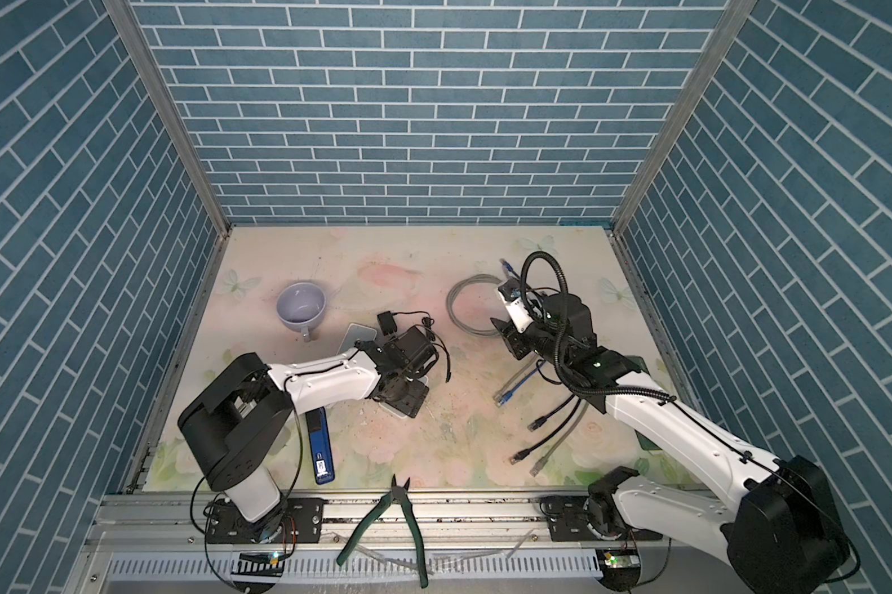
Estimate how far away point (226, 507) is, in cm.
75.9
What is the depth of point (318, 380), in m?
0.53
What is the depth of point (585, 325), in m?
0.62
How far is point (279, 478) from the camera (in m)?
0.80
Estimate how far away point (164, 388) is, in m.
0.97
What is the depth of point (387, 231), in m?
1.24
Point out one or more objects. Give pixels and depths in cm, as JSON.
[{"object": "green handled pliers", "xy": [397, 492], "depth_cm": 78.0}]
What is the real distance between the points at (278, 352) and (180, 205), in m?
0.46
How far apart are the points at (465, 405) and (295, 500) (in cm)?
38.0
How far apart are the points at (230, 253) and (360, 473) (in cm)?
71.3
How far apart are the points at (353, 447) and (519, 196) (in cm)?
79.9
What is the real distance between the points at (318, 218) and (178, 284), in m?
0.42
